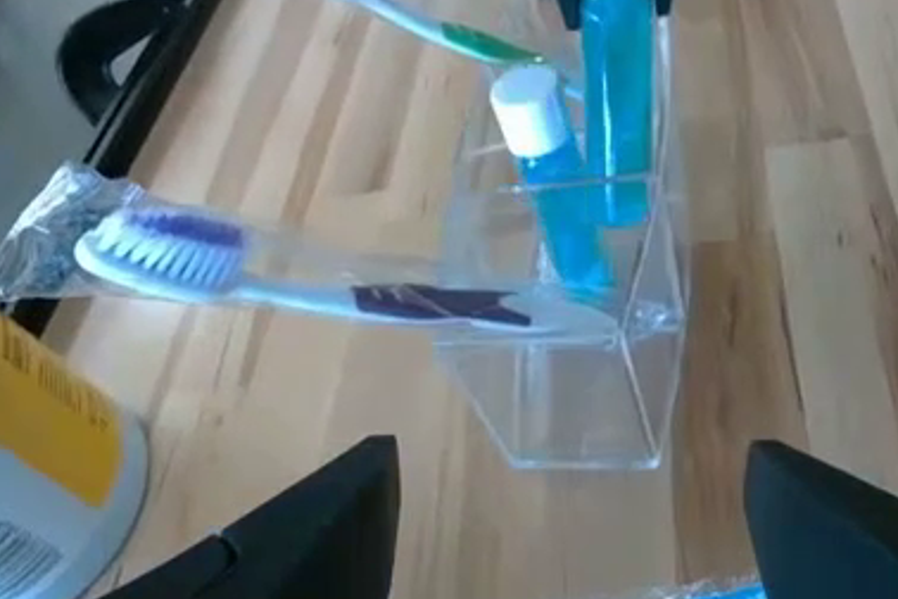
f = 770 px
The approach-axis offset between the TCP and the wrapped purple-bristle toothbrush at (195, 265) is 2.7 inches.
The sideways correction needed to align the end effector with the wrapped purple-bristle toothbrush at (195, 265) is 3.2 inches to the left.
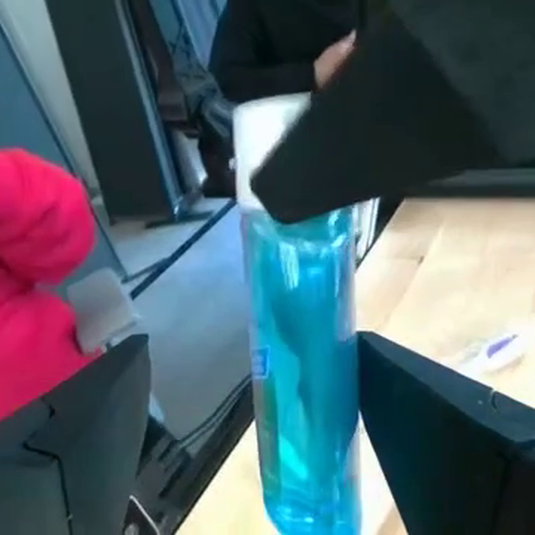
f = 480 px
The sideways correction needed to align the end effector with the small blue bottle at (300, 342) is 0.2 inches to the right.
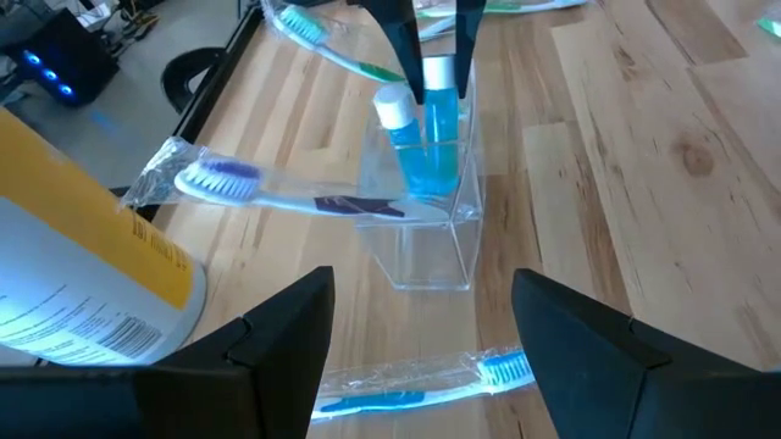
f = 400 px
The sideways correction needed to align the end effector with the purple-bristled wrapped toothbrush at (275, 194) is 2.7 inches to the left.
